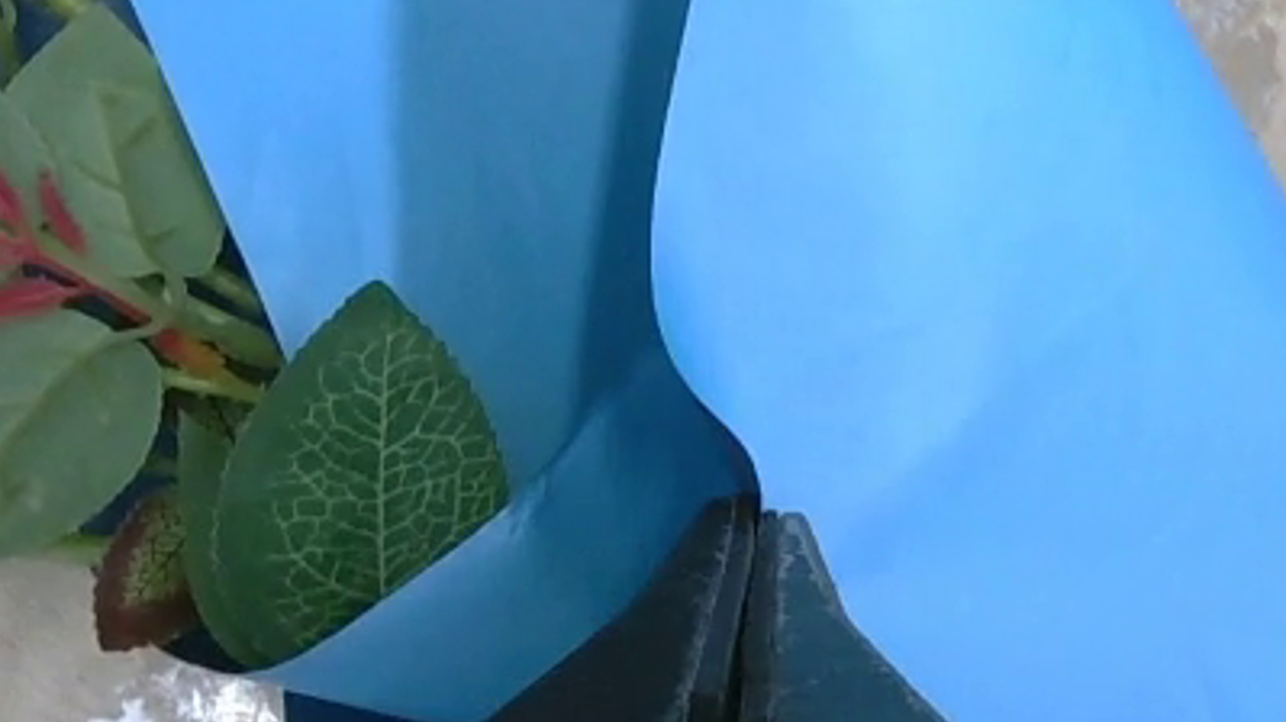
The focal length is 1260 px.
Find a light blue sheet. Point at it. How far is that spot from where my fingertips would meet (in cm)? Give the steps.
Where the fingertips would meet: pixel (756, 534), depth: about 14.8 cm
Light blue sheet: pixel (1010, 314), depth: about 16.8 cm
Forward = object depth - fingertip depth = 16.8 - 14.8 = 2.0 cm
Right of the fingertips: about 3.3 cm
Down from the fingertips: about -2.6 cm
Distance = sqrt(forward^2 + right^2 + down^2) = sqrt(2.0^2 + 3.3^2 + (-2.6)^2) = 4.7 cm
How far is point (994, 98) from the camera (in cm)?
16.3
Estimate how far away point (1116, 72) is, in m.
0.17
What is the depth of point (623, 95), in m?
0.20
